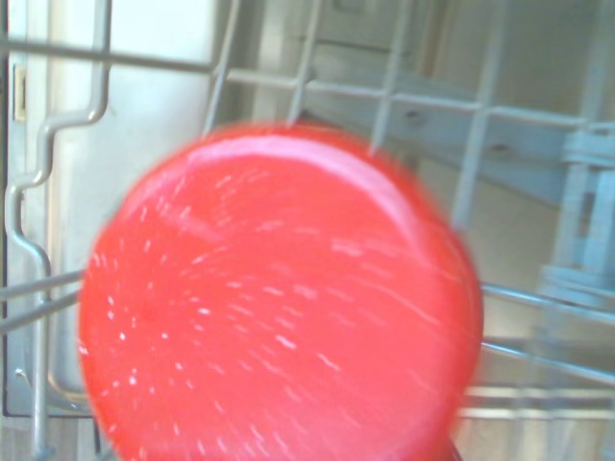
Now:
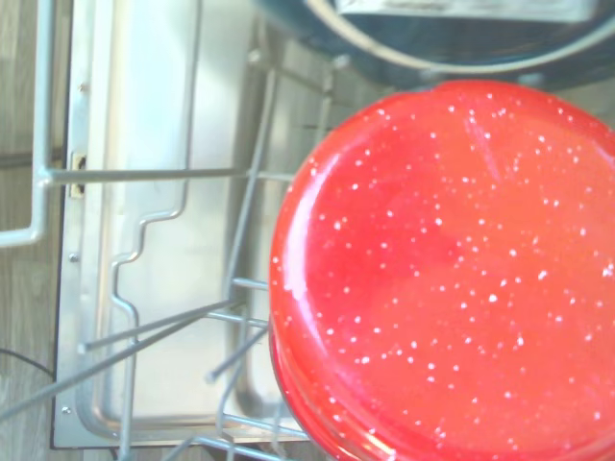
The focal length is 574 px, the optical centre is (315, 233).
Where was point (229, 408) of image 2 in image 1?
hidden
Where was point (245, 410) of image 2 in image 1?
hidden
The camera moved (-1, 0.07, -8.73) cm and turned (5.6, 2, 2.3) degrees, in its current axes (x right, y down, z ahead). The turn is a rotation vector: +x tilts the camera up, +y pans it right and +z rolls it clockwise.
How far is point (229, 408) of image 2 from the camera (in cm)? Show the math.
Match in image 1: hidden, so can't triangulate
Depth by eye ≈ 44.1 cm
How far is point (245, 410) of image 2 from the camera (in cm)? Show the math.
Match in image 1: hidden, so can't triangulate
Depth by eye ≈ 44.1 cm
